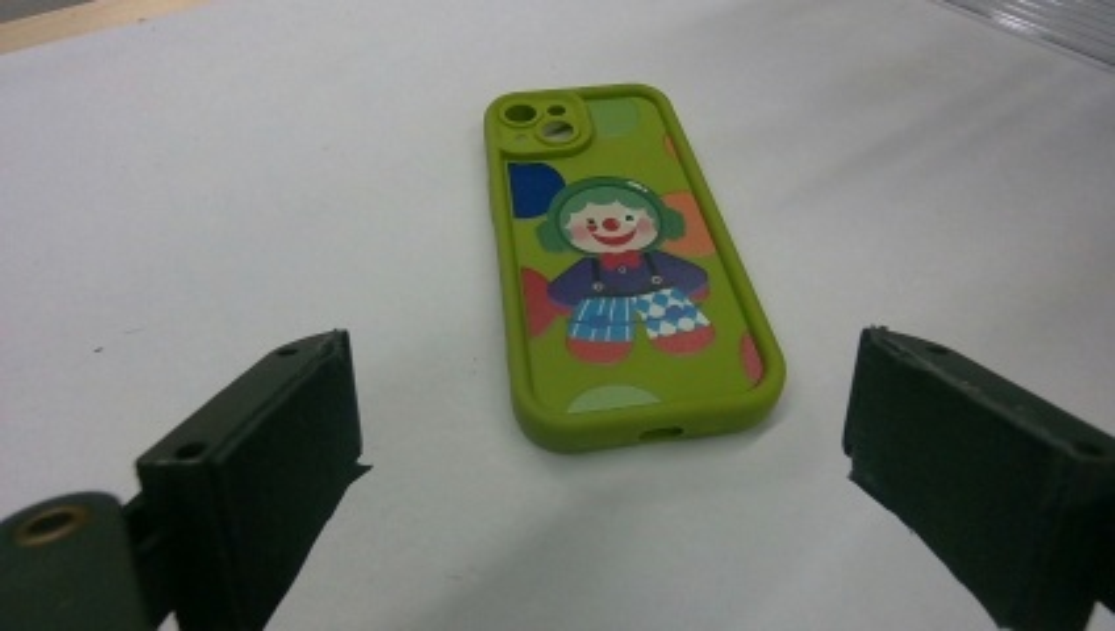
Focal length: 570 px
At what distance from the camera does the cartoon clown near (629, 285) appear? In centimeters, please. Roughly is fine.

About 18 centimeters.

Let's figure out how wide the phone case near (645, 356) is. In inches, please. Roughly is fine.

About 3 inches.

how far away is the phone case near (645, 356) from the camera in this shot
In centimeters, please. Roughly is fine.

About 16 centimeters.

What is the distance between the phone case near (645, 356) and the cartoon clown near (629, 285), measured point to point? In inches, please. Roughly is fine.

About 1 inch.

